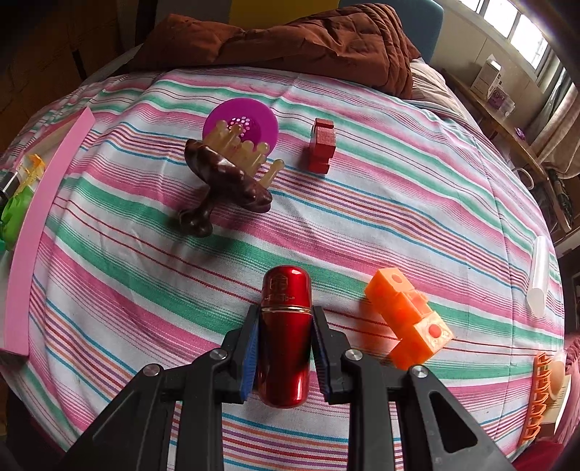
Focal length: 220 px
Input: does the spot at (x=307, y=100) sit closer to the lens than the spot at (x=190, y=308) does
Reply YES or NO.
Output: NO.
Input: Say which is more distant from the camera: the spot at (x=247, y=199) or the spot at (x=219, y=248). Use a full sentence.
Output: Between the spot at (x=247, y=199) and the spot at (x=219, y=248), the more distant from the lens is the spot at (x=219, y=248).
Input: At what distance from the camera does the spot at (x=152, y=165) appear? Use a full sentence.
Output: The camera is separated from the spot at (x=152, y=165) by 15.7 centimeters.
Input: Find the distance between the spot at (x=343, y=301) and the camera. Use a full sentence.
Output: The spot at (x=343, y=301) is at a depth of 13.2 centimeters.
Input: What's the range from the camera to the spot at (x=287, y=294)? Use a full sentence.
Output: The spot at (x=287, y=294) has a depth from the camera of 10.7 centimeters.
